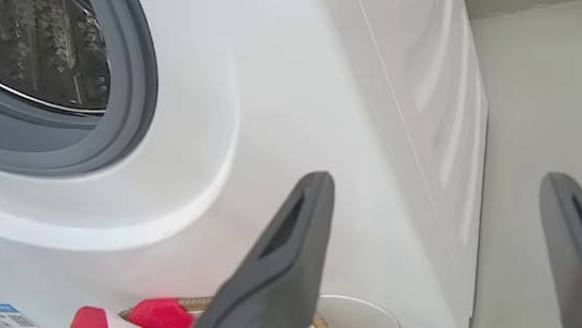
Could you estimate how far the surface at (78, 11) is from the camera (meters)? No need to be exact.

~0.83 m

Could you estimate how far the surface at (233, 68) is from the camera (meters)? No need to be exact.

~0.36 m

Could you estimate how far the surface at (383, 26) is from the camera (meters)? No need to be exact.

~0.39 m

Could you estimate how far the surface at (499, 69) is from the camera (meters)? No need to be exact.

~0.92 m

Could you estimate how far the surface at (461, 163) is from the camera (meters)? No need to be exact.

~0.60 m

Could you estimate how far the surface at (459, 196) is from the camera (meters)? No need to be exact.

~0.57 m

